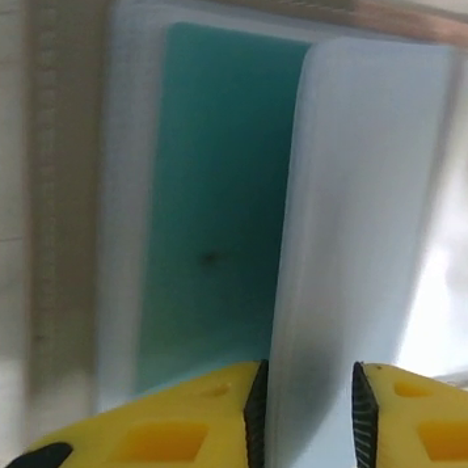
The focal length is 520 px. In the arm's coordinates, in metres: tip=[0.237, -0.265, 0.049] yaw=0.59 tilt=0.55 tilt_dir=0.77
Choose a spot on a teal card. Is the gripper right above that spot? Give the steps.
Teal card: at (218, 206)
Going straight down, the gripper lands at: (294, 368)
Error right in the image ~ -0.004 m
Error up in the image ~ 0.027 m
Image right, in the arm's axes = (cos(yaw), sin(yaw)) = (cos(0.59), sin(0.59)) = (0.831, 0.556)
Image up, in the arm's axes = (-sin(yaw), cos(yaw)) = (-0.556, 0.831)
Move = error right * image right + error up * image up = -0.004 * (0.831, 0.556) + 0.027 * (-0.556, 0.831) = (-0.018, 0.020) m
New position = tip + move = (0.237, -0.265) + (-0.018, 0.020) = (0.219, -0.245) m
Distance to move = sqrt((-0.018)**2 + 0.020**2) = 0.027 m
Lined up (within 0.02 m)? 0.027 >= 0.02, so no
